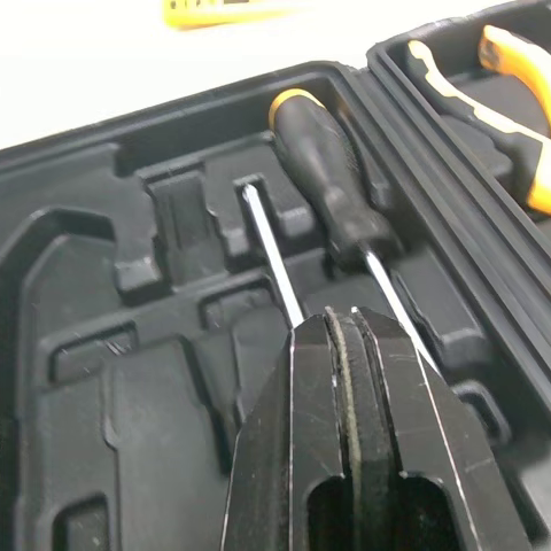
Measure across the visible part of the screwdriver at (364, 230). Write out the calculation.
Actual size ≈ 2.0 cm
Edges: (329, 248), (386, 220)
Size in pixels = √((386 − 329)² + (248 − 220)²) = 64 px
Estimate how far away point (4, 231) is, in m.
0.155
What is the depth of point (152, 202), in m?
0.160
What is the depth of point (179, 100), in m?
0.176
